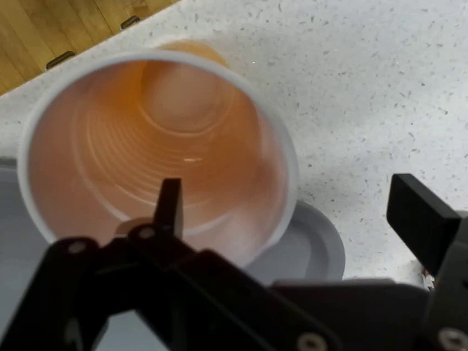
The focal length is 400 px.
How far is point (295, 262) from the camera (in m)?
0.291
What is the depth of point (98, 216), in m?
0.167
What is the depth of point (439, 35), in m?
0.228
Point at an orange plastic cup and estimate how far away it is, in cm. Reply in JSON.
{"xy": [152, 117], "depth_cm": 24.6}
